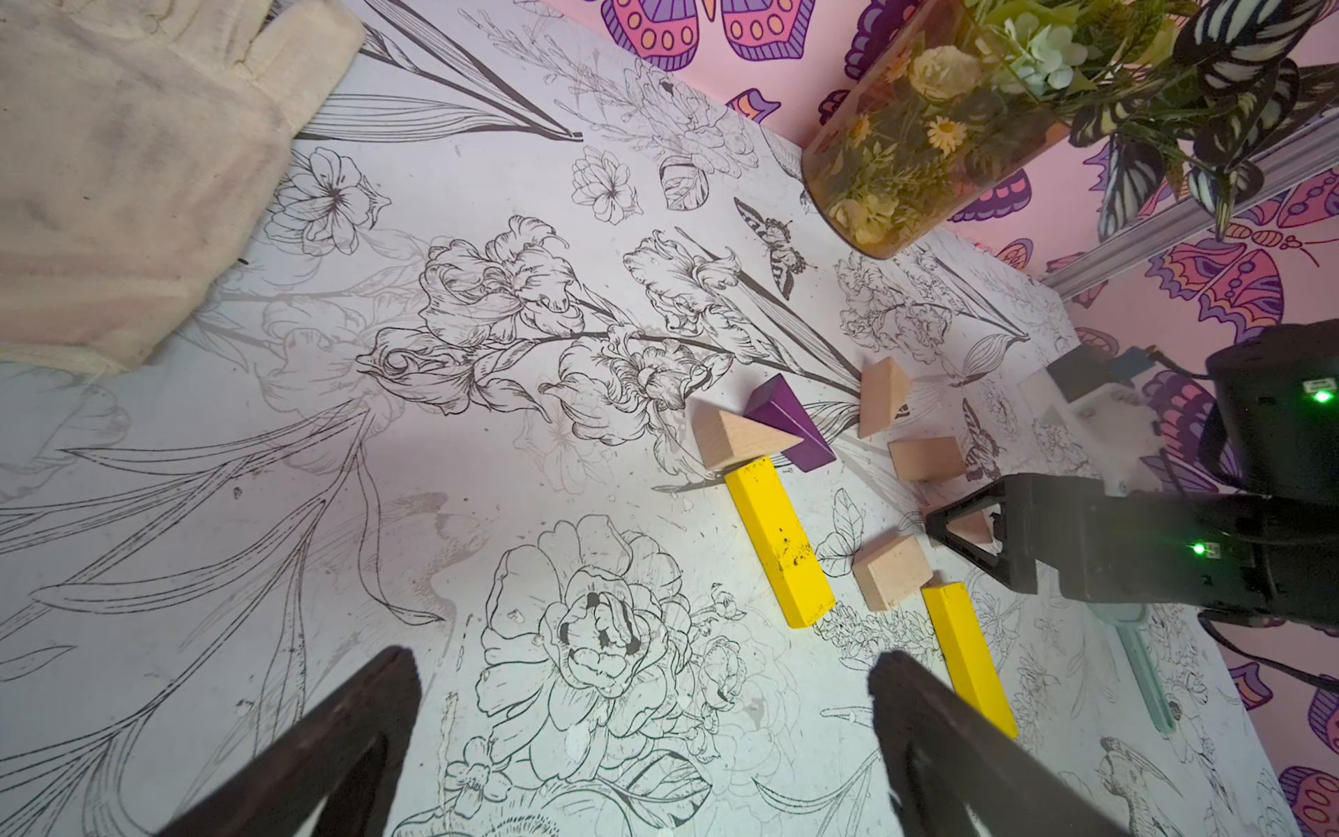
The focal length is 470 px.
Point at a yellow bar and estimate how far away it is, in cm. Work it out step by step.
Location: (764, 507)
Endpoints: (757, 554), (804, 533)
Size in the image = sqrt((804 - 757)^2 + (554 - 533)^2) = 51 px
Physical size: about 3.2 cm
Depth = focal length * physical size / size in the image = 470 * 3.2 / 51 = 29.5 cm
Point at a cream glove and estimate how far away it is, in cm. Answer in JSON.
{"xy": [155, 106], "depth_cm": 20.9}
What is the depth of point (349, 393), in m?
0.211
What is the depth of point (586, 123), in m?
0.356
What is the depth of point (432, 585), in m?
0.198
